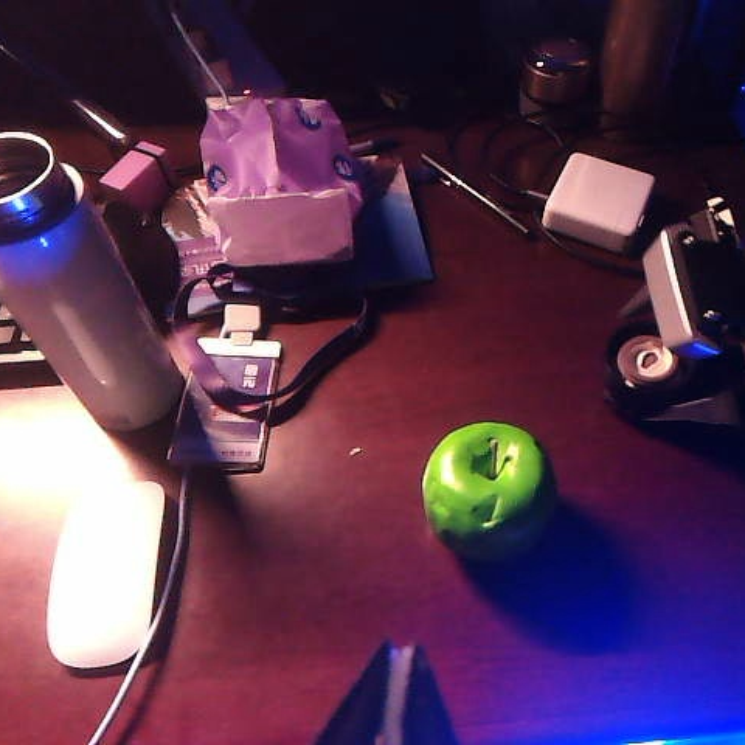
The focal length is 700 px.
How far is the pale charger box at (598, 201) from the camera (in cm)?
58.2
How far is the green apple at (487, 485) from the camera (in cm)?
40.9
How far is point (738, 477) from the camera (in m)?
0.48
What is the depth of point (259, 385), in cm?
50.9
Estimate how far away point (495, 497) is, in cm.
39.2
